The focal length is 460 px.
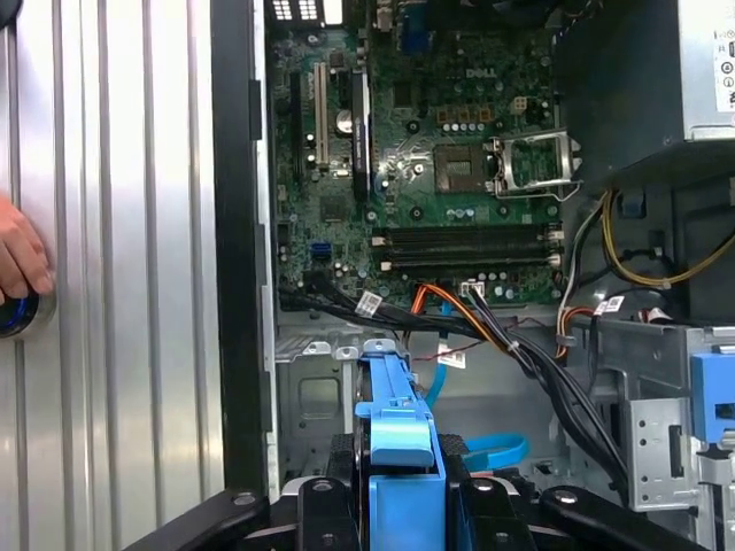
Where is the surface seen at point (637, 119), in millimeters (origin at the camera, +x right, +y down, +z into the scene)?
(178, -105, 294)

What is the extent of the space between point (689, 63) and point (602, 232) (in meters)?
0.146

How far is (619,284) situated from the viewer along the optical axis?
401mm

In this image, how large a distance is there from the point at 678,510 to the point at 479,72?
13.77 inches

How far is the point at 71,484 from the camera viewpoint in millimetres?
400

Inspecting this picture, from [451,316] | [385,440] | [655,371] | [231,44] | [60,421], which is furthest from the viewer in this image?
[60,421]

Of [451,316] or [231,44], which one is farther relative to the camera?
[451,316]

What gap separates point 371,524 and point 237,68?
0.217 m

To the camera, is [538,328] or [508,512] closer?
[508,512]

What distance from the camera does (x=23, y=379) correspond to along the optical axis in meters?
0.401

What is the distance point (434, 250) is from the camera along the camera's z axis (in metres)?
0.378

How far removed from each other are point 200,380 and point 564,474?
0.329m

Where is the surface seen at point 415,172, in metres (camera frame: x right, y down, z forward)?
(0.043, -0.093, 0.392)

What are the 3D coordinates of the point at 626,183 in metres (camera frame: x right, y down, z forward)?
(0.208, -0.077, 0.359)

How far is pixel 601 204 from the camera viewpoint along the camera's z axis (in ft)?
1.257

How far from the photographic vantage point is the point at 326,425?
39.9 cm

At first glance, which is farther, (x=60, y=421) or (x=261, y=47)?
(x=60, y=421)

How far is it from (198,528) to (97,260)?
37.6cm

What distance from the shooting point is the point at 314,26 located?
1.276 feet

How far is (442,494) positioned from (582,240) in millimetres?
328

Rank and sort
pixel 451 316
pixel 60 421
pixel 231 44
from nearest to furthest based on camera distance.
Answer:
pixel 231 44 → pixel 451 316 → pixel 60 421

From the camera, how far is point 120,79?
406 mm

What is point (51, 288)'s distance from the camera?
1.270ft
